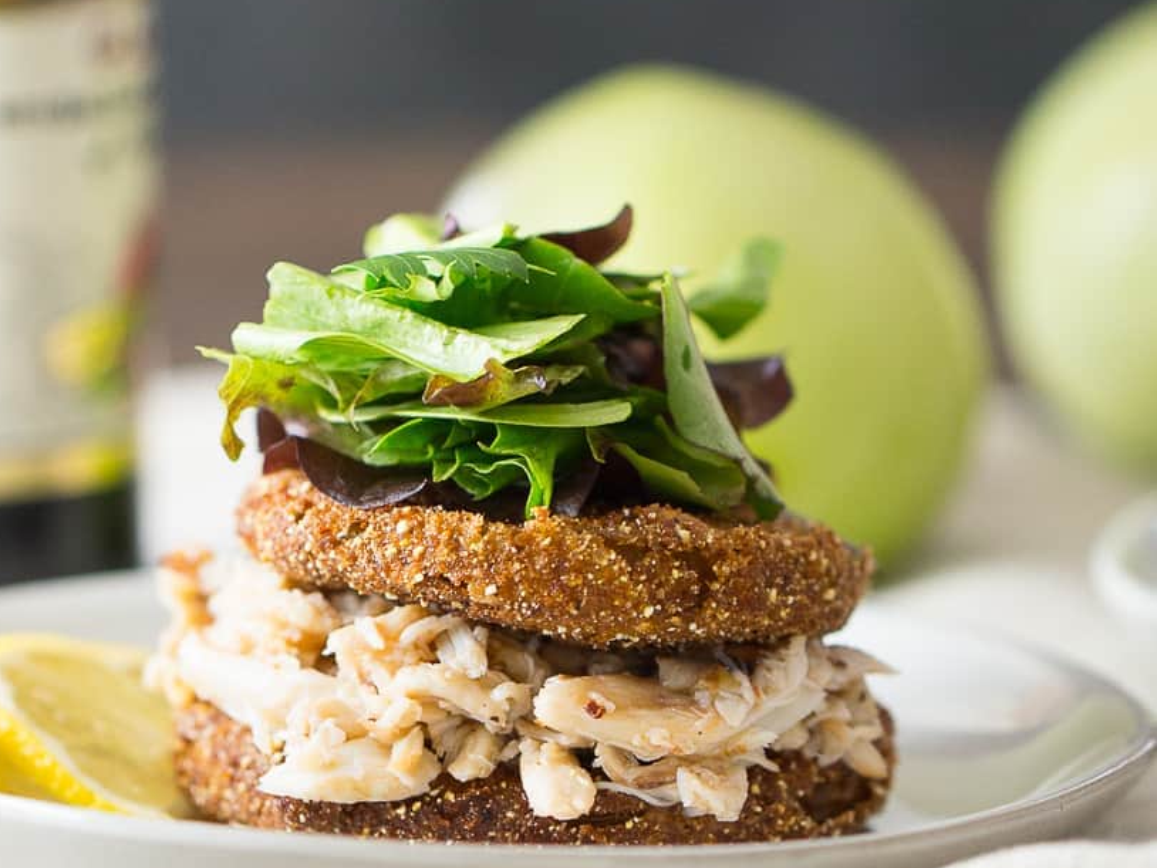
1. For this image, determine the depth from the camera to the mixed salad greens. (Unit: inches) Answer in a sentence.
The mixed salad greens sit about 13 inches away.
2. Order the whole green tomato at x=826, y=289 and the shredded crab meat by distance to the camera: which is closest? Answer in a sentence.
The shredded crab meat is closer to the camera.
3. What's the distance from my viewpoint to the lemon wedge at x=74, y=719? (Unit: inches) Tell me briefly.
Around 15 inches.
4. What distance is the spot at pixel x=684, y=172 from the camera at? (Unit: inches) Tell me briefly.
Approximately 21 inches.
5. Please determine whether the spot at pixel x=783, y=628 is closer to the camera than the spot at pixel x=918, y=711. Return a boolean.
True
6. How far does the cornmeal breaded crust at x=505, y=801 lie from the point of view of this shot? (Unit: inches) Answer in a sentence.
I'd estimate 14 inches.
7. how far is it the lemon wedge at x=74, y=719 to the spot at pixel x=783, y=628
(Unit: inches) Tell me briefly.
Close to 4 inches.
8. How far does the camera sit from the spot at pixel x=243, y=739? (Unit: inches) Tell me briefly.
Close to 14 inches.
